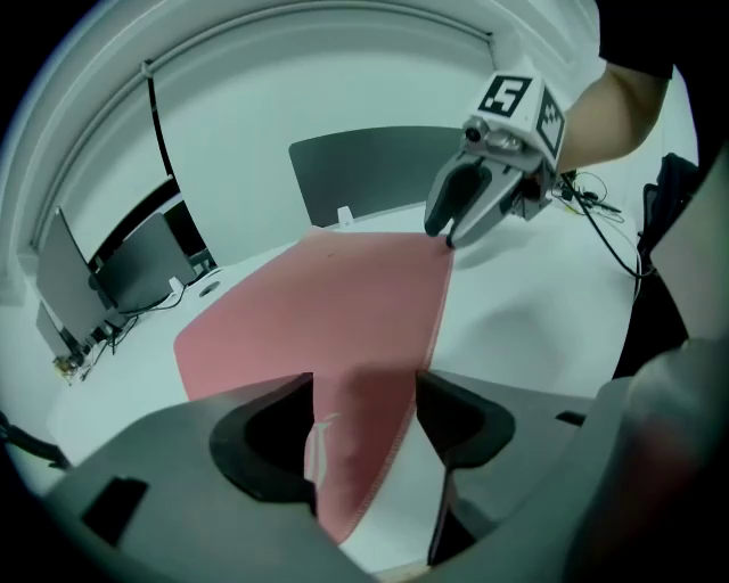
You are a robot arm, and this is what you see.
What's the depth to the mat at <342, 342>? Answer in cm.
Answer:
around 17.7 cm
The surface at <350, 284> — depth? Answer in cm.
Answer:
around 25.5 cm
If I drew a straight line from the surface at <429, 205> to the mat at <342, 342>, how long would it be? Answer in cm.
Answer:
around 19.3 cm
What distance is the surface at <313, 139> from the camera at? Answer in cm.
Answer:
around 34.0 cm
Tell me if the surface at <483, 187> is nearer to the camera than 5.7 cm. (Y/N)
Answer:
N
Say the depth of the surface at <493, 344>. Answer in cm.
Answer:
around 14.0 cm
